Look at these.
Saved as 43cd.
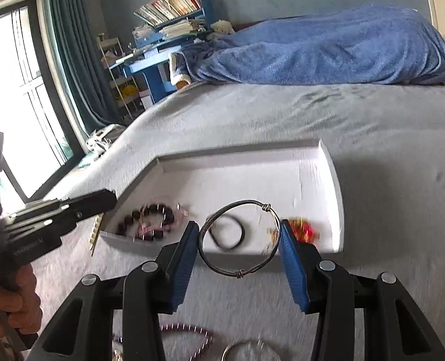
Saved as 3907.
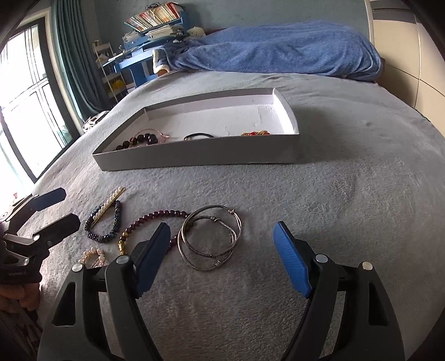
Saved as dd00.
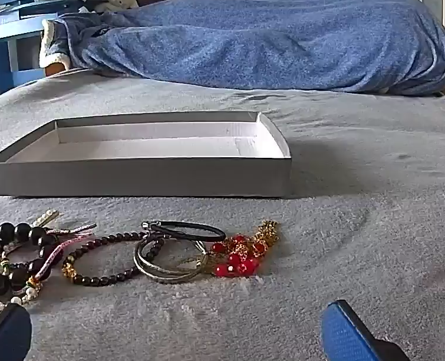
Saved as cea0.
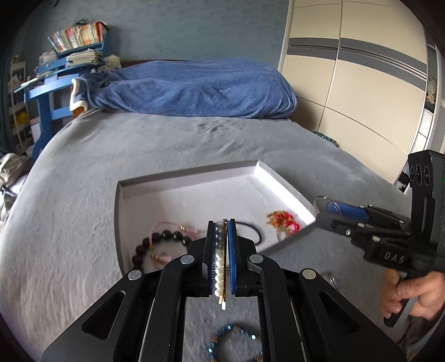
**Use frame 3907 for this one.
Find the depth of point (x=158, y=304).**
9.3 cm

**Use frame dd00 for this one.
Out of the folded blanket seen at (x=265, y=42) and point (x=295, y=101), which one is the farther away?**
The folded blanket seen at (x=265, y=42)

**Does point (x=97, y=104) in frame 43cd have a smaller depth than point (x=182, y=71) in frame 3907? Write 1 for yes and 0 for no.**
0

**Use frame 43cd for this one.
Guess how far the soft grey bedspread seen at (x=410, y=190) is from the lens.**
19.8 cm

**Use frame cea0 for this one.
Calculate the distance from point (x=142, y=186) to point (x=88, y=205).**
10.9 cm

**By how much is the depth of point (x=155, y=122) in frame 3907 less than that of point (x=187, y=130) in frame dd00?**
15.0 cm

